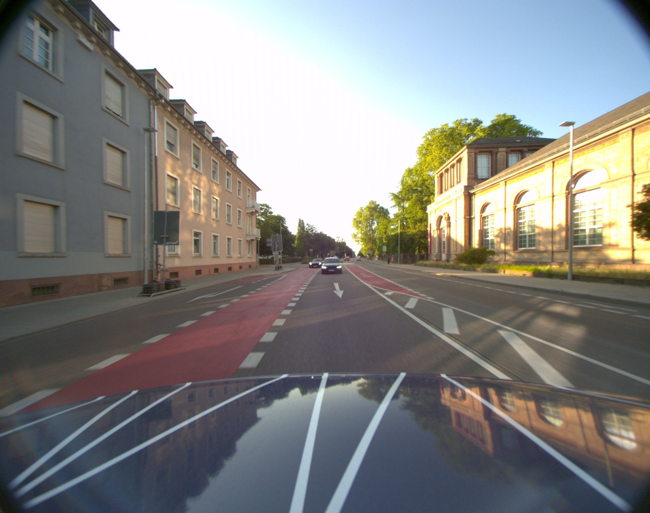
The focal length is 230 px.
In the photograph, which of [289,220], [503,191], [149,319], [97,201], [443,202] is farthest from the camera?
[289,220]

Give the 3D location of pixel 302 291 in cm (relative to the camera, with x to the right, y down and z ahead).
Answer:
(-114, 157, 1094)

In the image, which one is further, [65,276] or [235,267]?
[235,267]

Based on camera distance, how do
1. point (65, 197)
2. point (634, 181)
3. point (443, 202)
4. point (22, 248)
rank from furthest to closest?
point (443, 202), point (634, 181), point (65, 197), point (22, 248)

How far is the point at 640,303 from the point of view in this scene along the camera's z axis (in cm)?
757

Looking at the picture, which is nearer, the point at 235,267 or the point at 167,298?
the point at 167,298

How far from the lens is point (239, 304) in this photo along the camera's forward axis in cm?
845

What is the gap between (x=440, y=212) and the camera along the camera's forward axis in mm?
37415

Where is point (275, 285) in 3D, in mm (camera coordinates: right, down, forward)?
(-3004, 1593, 13558)

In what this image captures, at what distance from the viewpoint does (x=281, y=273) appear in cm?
2321

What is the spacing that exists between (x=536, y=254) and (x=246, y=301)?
83.5ft

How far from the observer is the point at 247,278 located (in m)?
18.6

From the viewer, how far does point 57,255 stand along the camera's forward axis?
879cm

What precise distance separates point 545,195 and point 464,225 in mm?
10148

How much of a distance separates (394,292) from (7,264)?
45.1ft

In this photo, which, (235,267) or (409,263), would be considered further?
(409,263)

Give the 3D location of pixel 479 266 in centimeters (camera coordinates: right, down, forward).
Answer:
(1434, 65, 2132)

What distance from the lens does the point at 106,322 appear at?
6583 millimetres

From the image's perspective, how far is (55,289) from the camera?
871 centimetres

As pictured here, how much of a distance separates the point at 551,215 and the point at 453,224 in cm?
1378

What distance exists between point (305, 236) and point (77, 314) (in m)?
50.5

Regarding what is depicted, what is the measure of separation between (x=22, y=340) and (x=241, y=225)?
74.3 ft

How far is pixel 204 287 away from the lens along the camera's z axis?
13.3 meters
